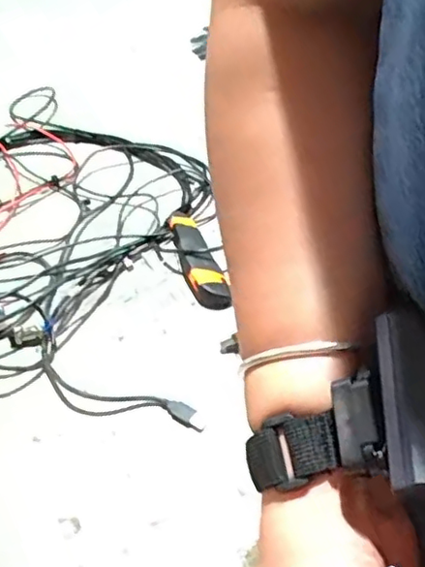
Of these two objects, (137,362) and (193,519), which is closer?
(193,519)

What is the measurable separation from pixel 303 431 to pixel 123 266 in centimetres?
51.1

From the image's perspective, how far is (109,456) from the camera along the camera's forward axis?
0.551 meters

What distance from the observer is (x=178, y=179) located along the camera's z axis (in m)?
0.824

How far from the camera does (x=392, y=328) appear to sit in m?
0.226

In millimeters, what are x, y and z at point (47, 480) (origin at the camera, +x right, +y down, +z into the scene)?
(-139, 167, 532)

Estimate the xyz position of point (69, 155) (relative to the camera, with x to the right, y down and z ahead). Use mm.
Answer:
(-196, -175, 879)

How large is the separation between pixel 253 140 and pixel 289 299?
66 mm

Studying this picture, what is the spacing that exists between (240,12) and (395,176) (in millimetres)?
95

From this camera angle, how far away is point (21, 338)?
0.647 m

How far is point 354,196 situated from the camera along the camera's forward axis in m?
0.255

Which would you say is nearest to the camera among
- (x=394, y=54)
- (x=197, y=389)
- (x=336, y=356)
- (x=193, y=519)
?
(x=394, y=54)

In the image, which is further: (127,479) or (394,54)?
(127,479)

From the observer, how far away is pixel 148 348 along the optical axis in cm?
63.2

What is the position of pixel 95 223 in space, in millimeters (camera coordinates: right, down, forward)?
(-142, -73, 776)

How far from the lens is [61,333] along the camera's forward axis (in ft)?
2.142

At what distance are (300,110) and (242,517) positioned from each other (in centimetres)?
35.0

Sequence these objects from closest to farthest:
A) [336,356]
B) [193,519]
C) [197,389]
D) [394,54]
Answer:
[394,54] < [336,356] < [193,519] < [197,389]

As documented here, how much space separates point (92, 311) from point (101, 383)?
0.112m

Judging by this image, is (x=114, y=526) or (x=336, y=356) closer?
(x=336, y=356)

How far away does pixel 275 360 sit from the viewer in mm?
245

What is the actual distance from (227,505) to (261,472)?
281 millimetres

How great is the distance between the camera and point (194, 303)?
2.225 feet
